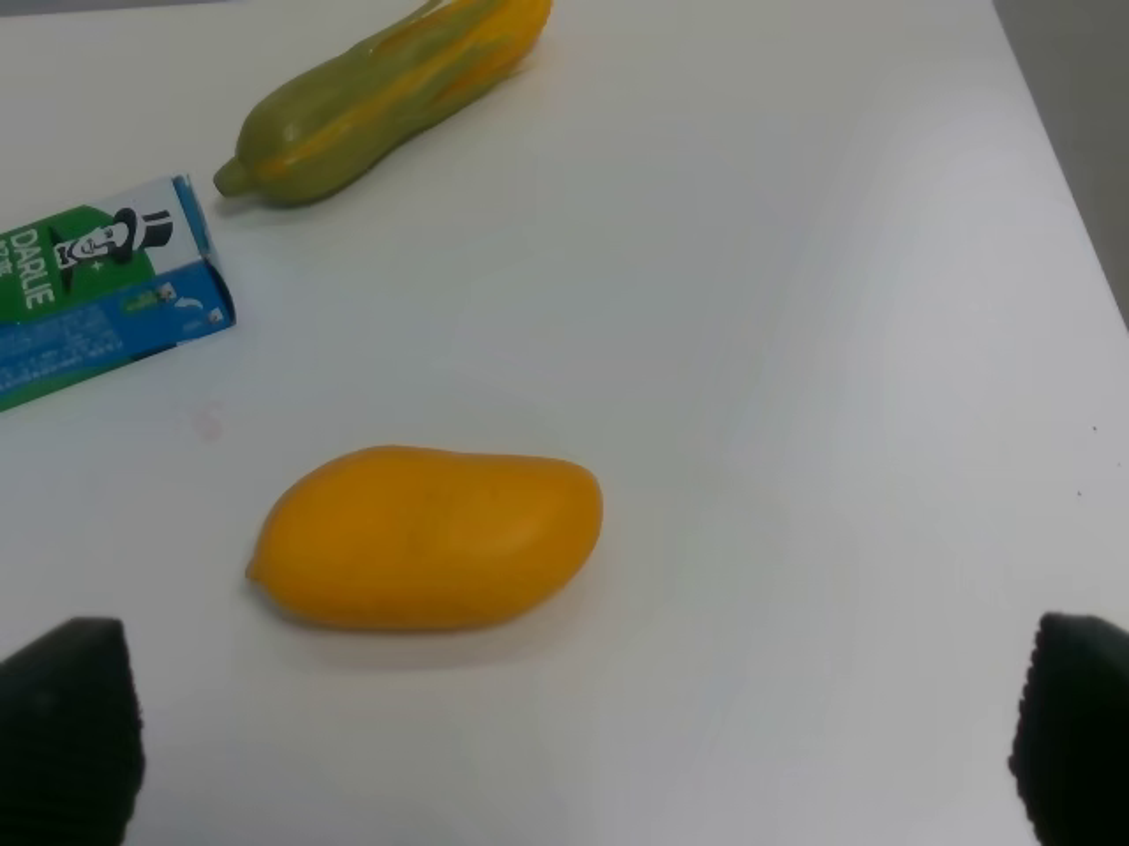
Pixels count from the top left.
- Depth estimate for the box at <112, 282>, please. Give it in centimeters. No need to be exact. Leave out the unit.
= 44
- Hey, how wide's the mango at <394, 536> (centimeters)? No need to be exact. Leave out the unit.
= 6
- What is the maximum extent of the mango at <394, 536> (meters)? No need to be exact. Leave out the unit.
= 0.12
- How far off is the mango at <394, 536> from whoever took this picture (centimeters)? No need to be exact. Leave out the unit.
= 35
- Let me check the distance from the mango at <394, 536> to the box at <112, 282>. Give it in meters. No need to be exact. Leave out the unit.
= 0.19
